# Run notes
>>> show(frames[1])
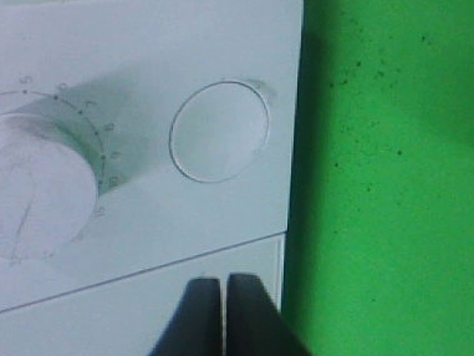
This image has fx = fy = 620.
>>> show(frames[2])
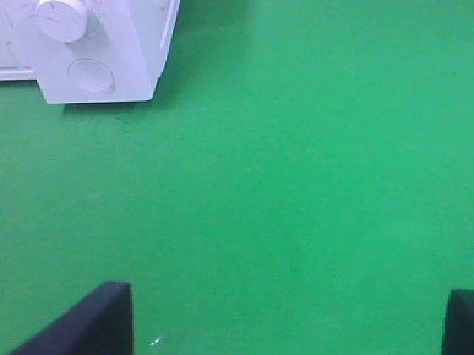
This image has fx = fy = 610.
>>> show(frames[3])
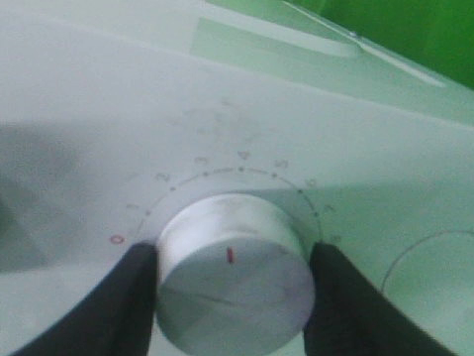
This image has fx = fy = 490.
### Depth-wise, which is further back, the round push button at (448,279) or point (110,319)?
the round push button at (448,279)

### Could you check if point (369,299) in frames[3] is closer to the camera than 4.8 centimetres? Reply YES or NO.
NO

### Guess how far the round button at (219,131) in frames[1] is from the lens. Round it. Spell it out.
twenty centimetres

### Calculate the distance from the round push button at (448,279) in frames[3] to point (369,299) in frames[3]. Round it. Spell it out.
five centimetres

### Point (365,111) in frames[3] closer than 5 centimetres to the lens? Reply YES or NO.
NO

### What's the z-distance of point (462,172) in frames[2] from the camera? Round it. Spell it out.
forty-six centimetres

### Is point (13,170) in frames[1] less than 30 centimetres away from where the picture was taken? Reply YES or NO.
YES

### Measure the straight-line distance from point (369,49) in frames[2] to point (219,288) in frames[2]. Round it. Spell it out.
twenty-eight centimetres

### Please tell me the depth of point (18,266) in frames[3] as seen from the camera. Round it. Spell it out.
twelve centimetres

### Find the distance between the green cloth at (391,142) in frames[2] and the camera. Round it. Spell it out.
forty-nine centimetres

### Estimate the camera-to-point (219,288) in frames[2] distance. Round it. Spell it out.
forty-two centimetres

